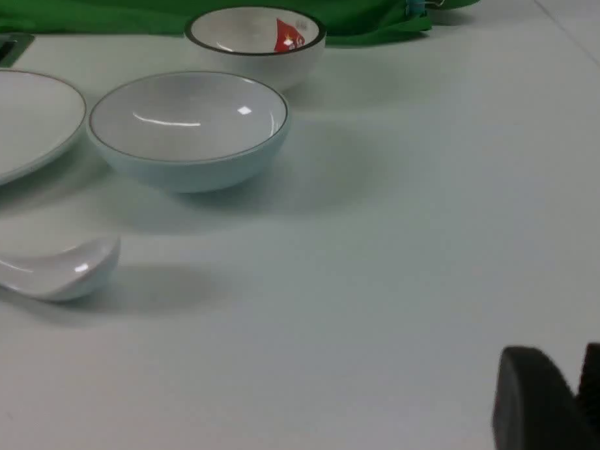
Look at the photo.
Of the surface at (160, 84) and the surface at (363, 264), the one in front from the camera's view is the surface at (363, 264).
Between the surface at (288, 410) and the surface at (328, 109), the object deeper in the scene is the surface at (328, 109).
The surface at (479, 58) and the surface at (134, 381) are 46.1 cm apart.
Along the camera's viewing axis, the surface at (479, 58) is 58.0 cm out.
